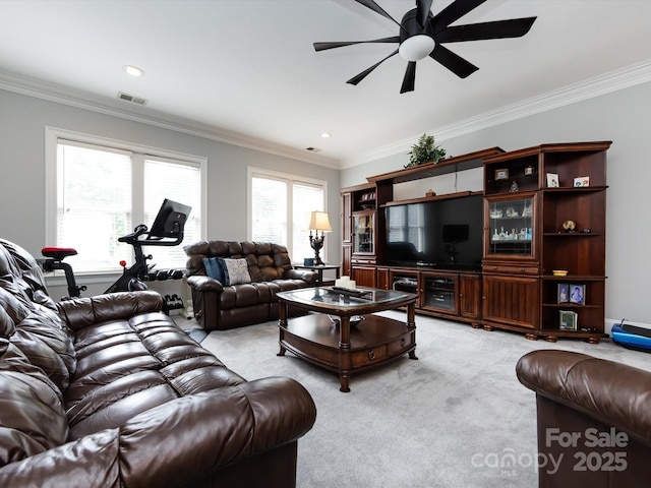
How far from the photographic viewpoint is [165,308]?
3.20 m

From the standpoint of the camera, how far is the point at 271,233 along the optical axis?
5.52 m

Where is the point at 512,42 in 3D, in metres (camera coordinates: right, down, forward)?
(1.69, -1.82, 2.66)

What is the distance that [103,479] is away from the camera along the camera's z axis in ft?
1.80

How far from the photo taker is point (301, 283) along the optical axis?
417 centimetres

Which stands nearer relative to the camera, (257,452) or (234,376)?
(257,452)

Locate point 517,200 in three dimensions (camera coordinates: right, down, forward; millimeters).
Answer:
(2272, -512, 3492)

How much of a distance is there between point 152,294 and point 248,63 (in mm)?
2409

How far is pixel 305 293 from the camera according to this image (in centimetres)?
291

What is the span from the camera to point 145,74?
10.5 feet

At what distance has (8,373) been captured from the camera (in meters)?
0.81

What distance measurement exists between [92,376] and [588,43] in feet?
14.6

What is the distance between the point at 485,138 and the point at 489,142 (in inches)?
3.5

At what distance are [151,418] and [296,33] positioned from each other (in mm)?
2909

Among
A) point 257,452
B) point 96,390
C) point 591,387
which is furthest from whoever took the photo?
point 96,390

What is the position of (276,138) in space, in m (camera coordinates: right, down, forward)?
(-0.86, -1.83, 5.12)

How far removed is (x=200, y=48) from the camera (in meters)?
2.75

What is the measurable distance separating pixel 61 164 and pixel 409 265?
481 centimetres

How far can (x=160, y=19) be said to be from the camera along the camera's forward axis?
7.85ft

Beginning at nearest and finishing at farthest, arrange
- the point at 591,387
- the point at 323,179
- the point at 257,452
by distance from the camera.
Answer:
1. the point at 257,452
2. the point at 591,387
3. the point at 323,179

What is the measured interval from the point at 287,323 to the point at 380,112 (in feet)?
10.2

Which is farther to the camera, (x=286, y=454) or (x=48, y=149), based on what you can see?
(x=48, y=149)

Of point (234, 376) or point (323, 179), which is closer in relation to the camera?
point (234, 376)
